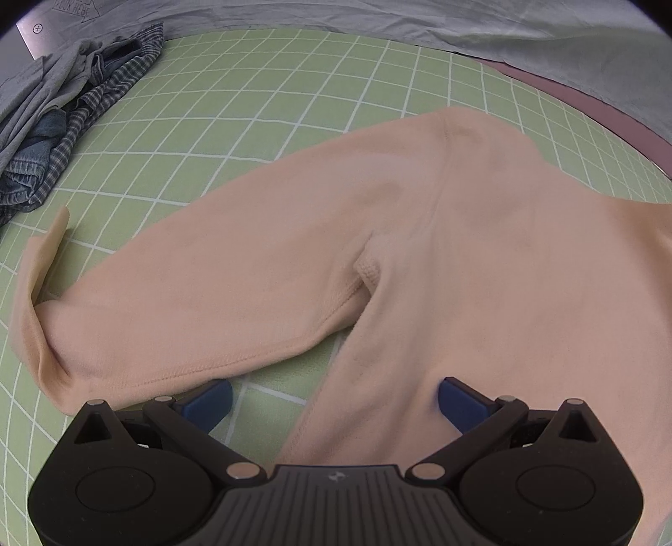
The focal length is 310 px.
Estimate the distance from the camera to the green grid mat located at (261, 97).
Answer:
Around 0.229 meters.
